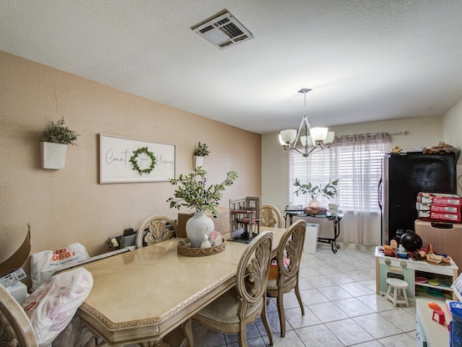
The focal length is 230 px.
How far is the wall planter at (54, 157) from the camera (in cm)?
202.3
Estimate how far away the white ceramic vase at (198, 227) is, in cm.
197.2
